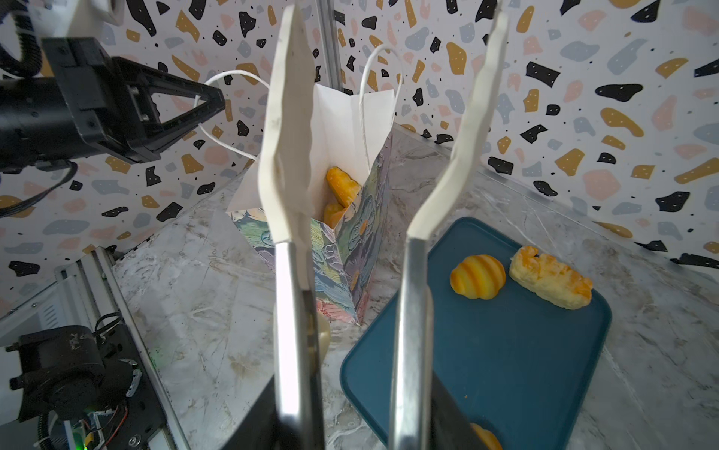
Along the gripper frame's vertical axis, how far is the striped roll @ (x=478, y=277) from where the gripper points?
Down 16.5 cm.
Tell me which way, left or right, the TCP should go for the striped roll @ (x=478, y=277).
Right.
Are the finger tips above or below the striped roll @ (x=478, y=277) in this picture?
Below.
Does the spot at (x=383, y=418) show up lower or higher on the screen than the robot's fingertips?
Lower.
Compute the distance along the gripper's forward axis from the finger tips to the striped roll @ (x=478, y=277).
Roughly 26.6 cm.
